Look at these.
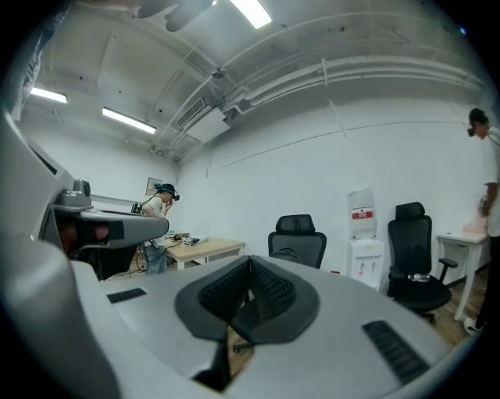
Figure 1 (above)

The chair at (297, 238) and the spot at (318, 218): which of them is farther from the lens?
The spot at (318, 218)
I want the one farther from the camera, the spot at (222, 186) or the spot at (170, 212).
The spot at (170, 212)
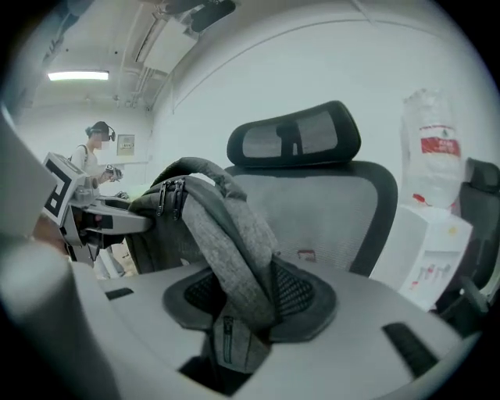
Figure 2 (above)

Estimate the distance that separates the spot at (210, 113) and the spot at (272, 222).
1.16 m
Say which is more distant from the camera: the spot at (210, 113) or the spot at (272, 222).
The spot at (210, 113)
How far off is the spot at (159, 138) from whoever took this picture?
1.94 m
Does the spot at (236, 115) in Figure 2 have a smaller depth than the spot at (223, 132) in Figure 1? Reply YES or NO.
YES
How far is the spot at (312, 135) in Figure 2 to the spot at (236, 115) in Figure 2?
0.78 m
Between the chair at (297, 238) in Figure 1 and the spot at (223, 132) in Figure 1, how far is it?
2.52 m
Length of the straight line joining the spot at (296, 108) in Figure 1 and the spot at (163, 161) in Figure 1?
3.80 m
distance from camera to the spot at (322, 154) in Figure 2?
0.24 m
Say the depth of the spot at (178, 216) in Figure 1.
3.04 m
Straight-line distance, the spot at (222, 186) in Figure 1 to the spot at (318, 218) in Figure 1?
1.61 m
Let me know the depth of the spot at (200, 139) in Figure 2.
1.08 m
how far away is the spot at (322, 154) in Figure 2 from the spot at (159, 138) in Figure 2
2.91 m
